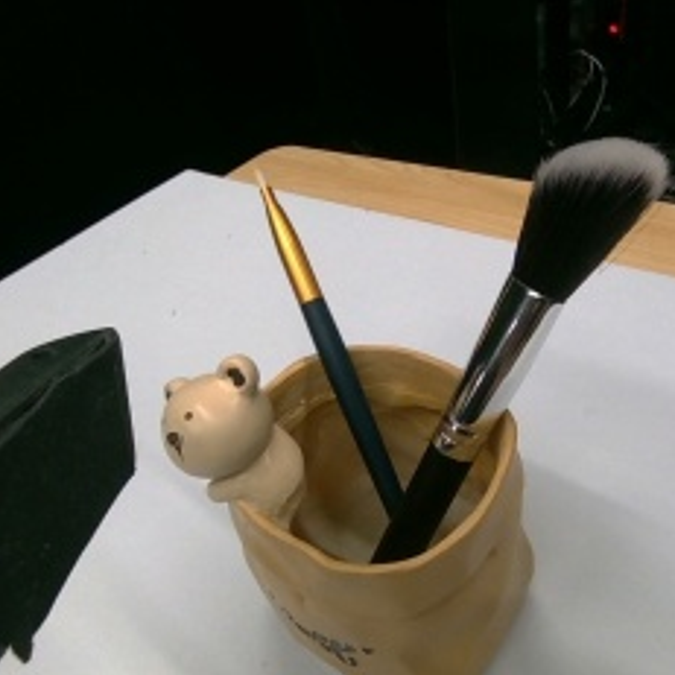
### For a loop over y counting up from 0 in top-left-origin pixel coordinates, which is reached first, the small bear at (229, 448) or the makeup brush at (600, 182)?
the makeup brush

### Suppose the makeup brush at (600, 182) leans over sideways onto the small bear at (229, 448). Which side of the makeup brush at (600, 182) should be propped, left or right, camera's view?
left

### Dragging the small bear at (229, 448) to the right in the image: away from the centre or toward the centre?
toward the centre

